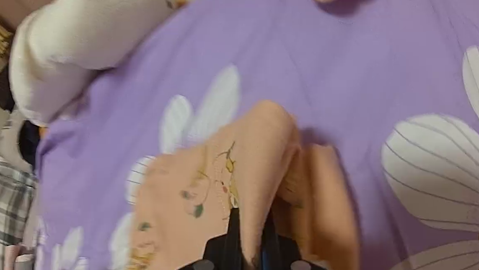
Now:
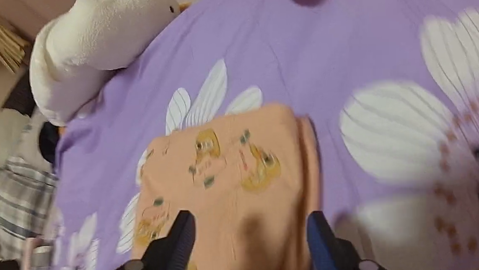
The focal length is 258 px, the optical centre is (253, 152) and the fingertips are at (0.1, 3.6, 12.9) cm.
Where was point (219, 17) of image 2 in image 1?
[229, 17]
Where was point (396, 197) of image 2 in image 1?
[443, 243]
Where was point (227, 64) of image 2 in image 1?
[240, 74]
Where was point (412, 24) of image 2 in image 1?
[454, 52]
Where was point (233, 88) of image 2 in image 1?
[246, 101]
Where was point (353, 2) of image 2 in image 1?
[389, 18]
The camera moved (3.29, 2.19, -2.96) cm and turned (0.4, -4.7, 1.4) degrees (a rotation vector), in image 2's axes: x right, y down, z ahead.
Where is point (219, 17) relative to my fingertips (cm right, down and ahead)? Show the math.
In image 1: (229, 17)
Lens distortion: significant, but it mostly cancels in the depth
With the camera's turn undone = (229, 17) rotated by (-0.4, 4.7, -1.4) degrees = (247, 20)
Parallax in x = 247 − 219 = 28 px
Pixels from centre = 247 − 253 = -6 px
Depth = (focal length × move right − pixels from centre × move ahead) ÷ parallax = (258 × 3.29 − (-6) × (-2.96)) ÷ 28 = (848.82 − 17.76) ÷ 28 = 831.06 ÷ 28 = 29.7 cm
Right of the camera ≈ -4.3 cm
Down from the camera ≈ -17.2 cm
Offset = (right, down, depth) − fingertips = (-4.3, -17.2, 29.7) − (0.1, 3.6, 12.9) = (-4.4, -20.8, 16.8) cm
Between the fingers? no
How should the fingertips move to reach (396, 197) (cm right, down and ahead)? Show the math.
In image 1: (443, 243)
Lens distortion: too large to triangulate
Depth ≈ 12.6 cm
Right of the camera ≈ 8.0 cm
Down from the camera ≈ 2.5 cm
Offset = (right, down, depth) − fingertips = (8.0, 2.5, 12.6) − (0.1, 3.6, 12.9) = (7.9, -1.1, -0.3) cm
Between the fingers? no
